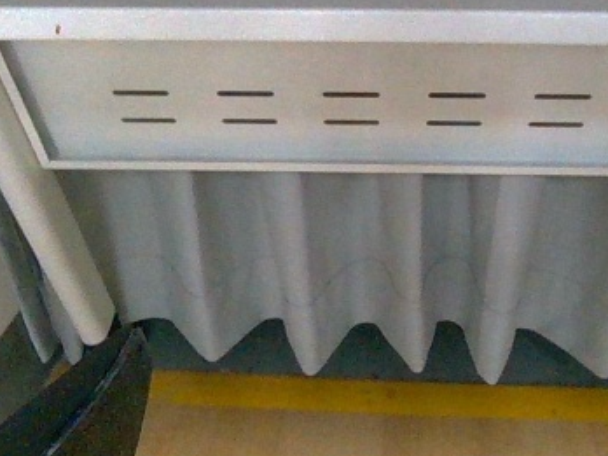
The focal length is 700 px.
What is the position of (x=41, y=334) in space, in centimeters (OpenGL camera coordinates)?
(-28.1, -11.3, -78.0)

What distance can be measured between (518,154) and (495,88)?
0.073m

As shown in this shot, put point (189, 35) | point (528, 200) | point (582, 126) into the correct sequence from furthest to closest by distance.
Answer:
point (528, 200) → point (582, 126) → point (189, 35)

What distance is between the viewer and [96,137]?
58.8 cm

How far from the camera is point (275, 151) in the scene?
0.600 m

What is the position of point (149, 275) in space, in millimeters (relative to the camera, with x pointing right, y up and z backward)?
(-171, -51, -796)

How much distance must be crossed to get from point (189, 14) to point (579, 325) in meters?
0.590

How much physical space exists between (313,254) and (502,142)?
244mm

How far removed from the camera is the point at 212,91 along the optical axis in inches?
21.86

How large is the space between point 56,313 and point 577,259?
1.853 feet

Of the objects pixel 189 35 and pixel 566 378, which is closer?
pixel 189 35

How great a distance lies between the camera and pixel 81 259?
676mm

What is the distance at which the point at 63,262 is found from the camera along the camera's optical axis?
65.0cm

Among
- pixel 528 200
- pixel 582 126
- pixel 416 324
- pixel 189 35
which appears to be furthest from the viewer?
pixel 416 324

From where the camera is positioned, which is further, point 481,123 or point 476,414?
point 476,414

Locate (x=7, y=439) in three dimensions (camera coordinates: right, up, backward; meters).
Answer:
(-0.032, -0.023, -0.079)

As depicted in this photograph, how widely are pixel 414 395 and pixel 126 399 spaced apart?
765 mm

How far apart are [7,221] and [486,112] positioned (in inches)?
18.50

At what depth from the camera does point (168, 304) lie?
0.816 m

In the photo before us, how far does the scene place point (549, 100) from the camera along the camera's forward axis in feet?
1.728

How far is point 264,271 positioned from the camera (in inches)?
31.04

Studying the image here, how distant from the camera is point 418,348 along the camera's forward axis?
0.771 m

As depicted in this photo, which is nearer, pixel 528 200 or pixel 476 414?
pixel 528 200
